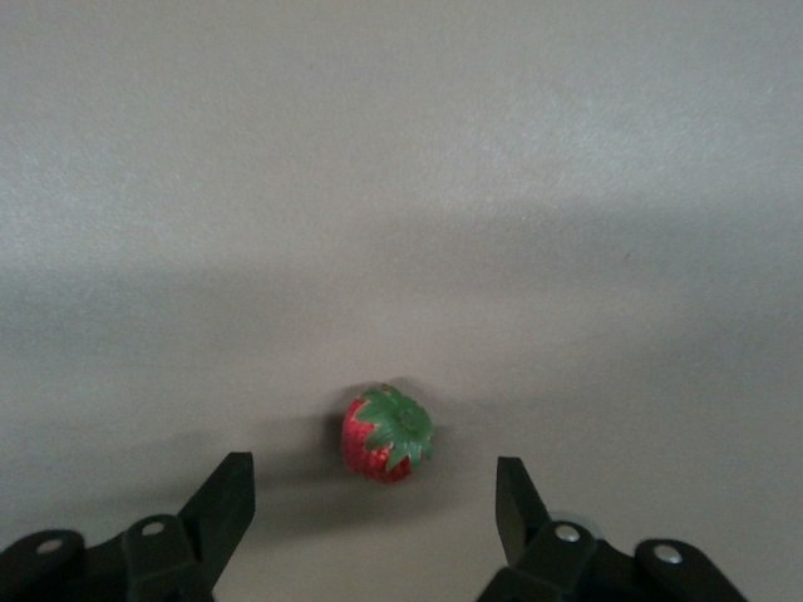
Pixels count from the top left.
Prompt: In gripper coordinates, how is the strawberry offset from the fingertips? A rough figure will do.
Response: right: 0 inches, up: 1 inch and back: 0 inches

